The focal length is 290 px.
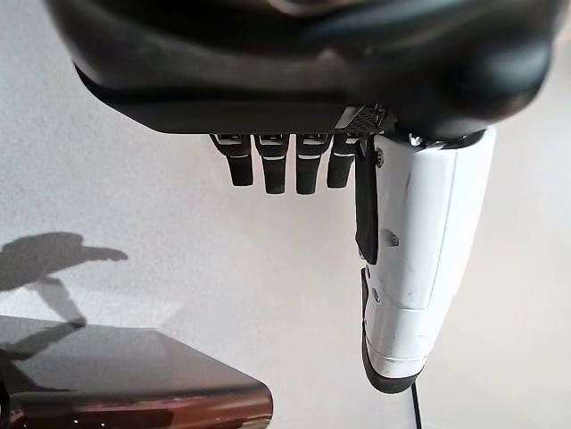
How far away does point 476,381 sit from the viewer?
3.121 ft

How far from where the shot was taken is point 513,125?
1.149 metres

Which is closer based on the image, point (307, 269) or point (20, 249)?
point (20, 249)

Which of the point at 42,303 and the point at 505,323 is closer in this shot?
the point at 42,303

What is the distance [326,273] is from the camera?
71.7 centimetres

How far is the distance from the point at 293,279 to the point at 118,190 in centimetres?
37.2

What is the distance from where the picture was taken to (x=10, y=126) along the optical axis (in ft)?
1.063

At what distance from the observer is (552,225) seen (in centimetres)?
95.8

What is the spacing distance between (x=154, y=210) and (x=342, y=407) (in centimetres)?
57.6

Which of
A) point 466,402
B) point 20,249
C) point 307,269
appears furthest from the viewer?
point 466,402

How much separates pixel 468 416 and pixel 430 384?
0.133 meters

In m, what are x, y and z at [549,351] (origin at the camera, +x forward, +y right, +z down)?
(0.859, 0.767, 0.424)

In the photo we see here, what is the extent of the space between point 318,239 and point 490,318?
0.726 meters

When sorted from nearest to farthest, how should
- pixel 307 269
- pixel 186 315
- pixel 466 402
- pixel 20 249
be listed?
pixel 20 249 → pixel 186 315 → pixel 307 269 → pixel 466 402

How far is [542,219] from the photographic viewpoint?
0.983m

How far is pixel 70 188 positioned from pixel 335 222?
600 mm

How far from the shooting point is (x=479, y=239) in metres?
1.090

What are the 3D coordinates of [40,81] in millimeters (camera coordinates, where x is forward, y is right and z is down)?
(356, -314, -159)

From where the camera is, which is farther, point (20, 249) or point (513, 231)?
point (513, 231)

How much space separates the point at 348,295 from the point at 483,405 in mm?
628

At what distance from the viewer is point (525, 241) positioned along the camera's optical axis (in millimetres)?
993

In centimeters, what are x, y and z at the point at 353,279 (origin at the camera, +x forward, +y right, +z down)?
(80.8, 16.9, 19.4)

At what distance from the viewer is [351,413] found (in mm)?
657
